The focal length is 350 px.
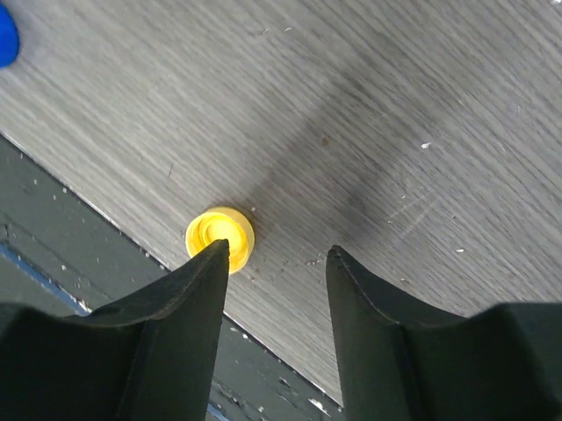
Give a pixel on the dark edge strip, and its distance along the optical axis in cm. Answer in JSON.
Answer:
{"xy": [53, 254], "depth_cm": 18.8}

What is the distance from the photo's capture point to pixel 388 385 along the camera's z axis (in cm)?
6.3

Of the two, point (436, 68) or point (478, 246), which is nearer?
point (436, 68)

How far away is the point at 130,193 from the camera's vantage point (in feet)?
0.545

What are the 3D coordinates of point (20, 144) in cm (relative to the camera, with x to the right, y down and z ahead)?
(-12.9, -3.3, 16.8)

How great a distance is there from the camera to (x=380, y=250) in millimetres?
154

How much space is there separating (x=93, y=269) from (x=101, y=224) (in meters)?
0.030

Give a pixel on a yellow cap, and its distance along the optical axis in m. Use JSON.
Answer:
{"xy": [221, 225], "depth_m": 0.158}

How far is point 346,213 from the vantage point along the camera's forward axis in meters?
0.151

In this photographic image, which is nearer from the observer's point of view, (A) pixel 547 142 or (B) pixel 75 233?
(A) pixel 547 142

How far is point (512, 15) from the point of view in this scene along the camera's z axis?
11.6cm

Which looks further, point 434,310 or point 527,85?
point 527,85

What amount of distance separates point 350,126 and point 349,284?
6.8 centimetres

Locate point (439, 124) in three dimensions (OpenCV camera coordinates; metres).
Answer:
(0.060, -0.033, 0.131)

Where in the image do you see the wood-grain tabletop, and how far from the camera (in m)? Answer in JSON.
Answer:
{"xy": [395, 105], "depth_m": 0.132}

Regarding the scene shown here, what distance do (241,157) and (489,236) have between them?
0.110 metres

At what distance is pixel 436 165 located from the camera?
137 millimetres

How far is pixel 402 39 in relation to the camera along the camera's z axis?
12.4 cm

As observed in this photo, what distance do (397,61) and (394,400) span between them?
113 millimetres

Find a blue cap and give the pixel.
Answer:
(5, 36)

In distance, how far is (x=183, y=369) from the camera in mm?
80
